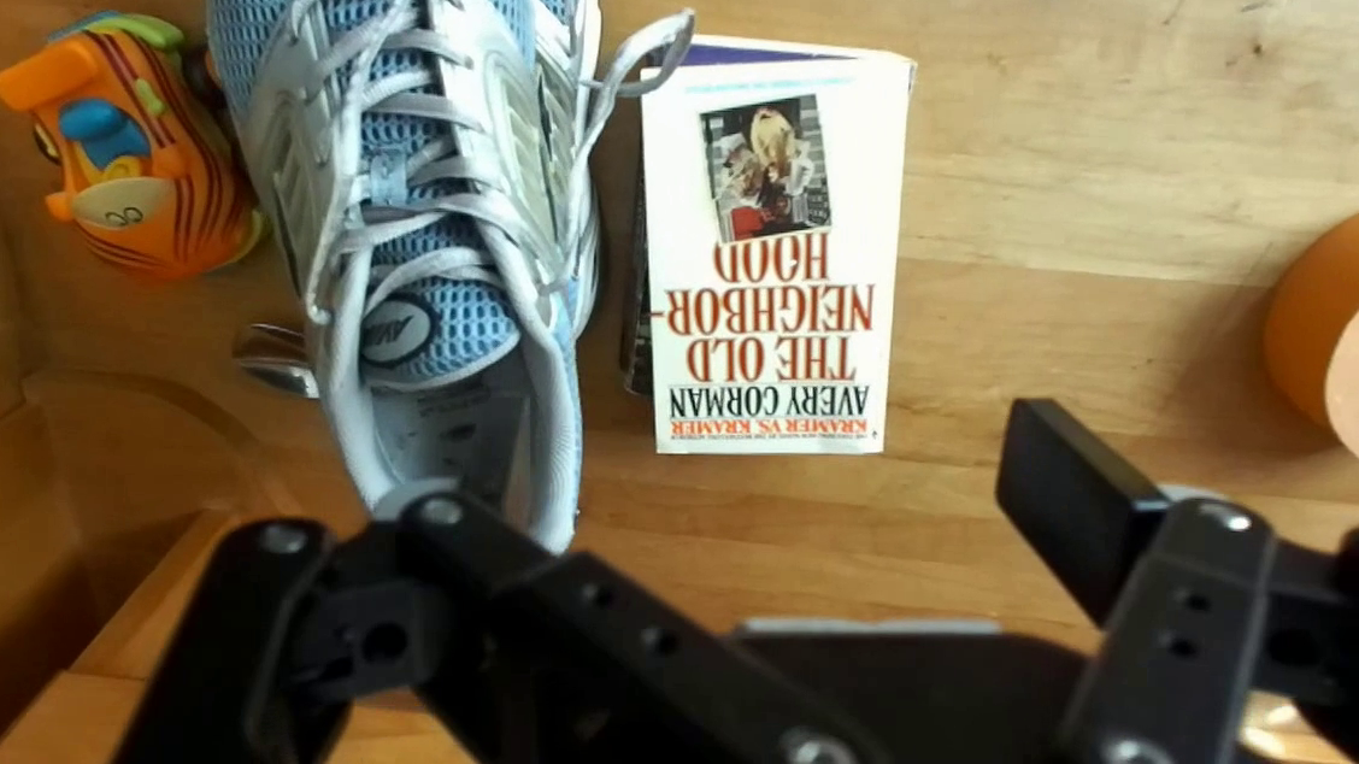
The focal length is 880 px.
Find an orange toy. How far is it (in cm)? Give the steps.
Pixel: (177, 186)
Edge pixels: (62, 186), (213, 117)
Apparent span = √((213 − 62)² + (186 − 117)²) = 166 px
Real span ≈ 7.2 cm
Depth = focal length × real span / apparent span = 880 × 7.2 / 166 = 38.2 cm
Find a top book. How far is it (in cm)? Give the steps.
Pixel: (775, 270)
Edge pixels: (749, 453), (781, 42)
Apparent span = √((781 − 749)² + (453 − 42)²) = 412 px
Real span ≈ 18.4 cm
Depth = focal length × real span / apparent span = 880 × 18.4 / 412 = 39.3 cm
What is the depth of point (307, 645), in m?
0.10
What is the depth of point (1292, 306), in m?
0.40
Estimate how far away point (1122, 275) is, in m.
0.41
